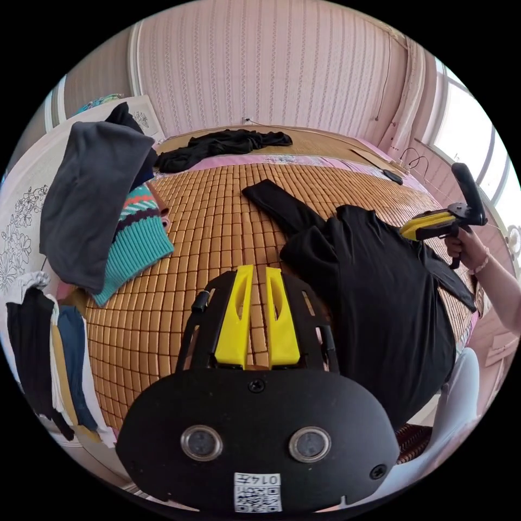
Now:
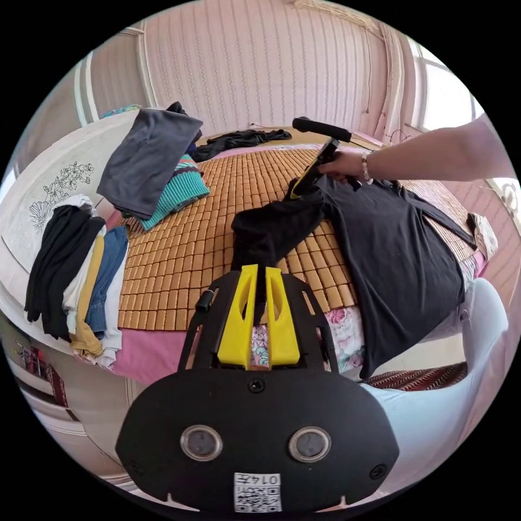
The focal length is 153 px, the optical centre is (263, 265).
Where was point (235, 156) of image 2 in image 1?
[219, 169]
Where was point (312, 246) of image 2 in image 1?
hidden
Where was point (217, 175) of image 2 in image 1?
[191, 204]
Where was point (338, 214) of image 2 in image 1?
[354, 321]
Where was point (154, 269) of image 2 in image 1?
[120, 375]
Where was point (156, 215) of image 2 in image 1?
[106, 288]
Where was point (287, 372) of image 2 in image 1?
on the gripper
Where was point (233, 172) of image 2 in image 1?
[210, 205]
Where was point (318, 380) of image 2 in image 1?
on the gripper
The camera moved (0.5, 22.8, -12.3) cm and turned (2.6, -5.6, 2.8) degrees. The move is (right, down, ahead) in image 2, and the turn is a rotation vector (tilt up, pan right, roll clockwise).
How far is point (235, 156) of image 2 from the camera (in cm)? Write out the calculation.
Match in image 1: (219, 169)
Lens distortion: too large to triangulate
Depth by eye ~ 69.2 cm
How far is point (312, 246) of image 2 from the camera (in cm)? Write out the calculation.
Match in image 1: hidden, so can't triangulate
Depth by eye ~ 30.5 cm
